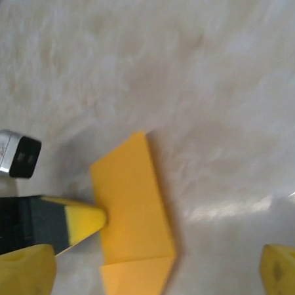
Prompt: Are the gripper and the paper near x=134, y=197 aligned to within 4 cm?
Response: No.

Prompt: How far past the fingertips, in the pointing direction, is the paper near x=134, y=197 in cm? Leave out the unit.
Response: 11.9

